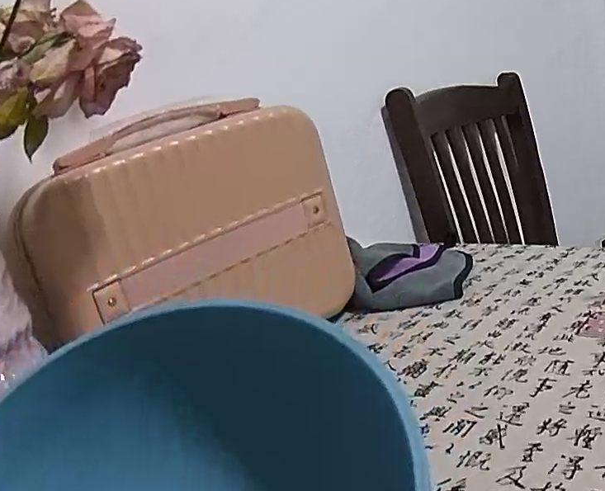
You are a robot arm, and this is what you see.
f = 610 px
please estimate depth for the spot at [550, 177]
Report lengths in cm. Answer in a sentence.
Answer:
The spot at [550, 177] appears at a camera distance of 140.5 centimetres.
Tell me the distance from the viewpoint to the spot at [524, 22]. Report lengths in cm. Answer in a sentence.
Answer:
Seen from the camera, the spot at [524, 22] lies at a depth of 134.2 centimetres.
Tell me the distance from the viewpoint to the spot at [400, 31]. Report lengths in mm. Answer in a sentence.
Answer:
From the viewpoint of this photo, the spot at [400, 31] is 1034 millimetres away.
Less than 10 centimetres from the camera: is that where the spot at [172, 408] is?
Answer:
No.
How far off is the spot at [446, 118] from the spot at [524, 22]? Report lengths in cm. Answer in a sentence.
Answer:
The vector from the spot at [524, 22] to the spot at [446, 118] has a length of 50.1 centimetres.
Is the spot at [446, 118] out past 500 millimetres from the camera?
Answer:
Yes.
